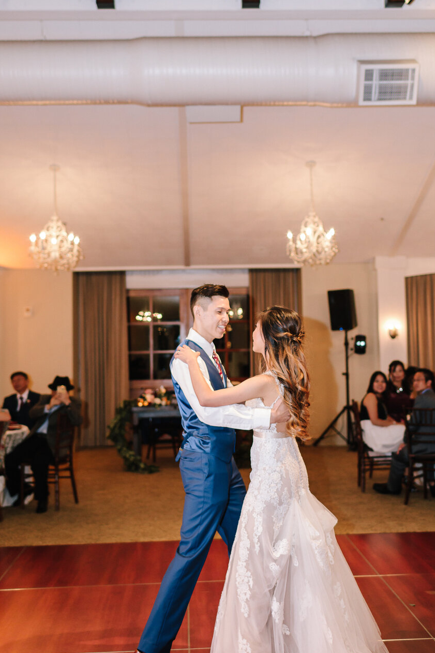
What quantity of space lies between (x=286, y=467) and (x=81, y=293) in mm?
8476

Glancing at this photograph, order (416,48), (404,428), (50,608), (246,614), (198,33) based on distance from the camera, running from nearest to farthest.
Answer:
(246,614), (50,608), (416,48), (198,33), (404,428)

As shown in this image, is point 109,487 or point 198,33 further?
point 109,487

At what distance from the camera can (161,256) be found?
10395 mm

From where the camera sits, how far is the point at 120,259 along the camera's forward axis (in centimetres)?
1045

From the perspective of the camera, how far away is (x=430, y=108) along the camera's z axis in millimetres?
6900

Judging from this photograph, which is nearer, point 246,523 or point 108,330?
point 246,523

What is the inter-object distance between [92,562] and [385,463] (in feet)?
12.1

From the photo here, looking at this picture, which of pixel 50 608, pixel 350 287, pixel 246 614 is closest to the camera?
pixel 246 614

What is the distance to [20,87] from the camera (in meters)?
4.95

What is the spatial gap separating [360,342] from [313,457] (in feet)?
6.55

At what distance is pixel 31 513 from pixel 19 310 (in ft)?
16.2

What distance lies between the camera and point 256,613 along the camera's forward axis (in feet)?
9.69

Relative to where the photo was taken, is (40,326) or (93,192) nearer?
(93,192)

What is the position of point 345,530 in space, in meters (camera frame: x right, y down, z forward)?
(1.06, 1.69, 5.74)

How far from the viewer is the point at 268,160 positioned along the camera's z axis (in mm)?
7753

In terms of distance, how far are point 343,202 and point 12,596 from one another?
6.22 m

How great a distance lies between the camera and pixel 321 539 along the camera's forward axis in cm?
297

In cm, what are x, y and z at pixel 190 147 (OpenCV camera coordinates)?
(-30, -201, 746)

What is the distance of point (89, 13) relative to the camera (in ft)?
16.0

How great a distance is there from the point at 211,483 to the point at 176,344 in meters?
8.45

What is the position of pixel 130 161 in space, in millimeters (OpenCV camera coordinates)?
(-1007, -1898, 7681)

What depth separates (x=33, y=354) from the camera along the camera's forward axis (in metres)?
11.1
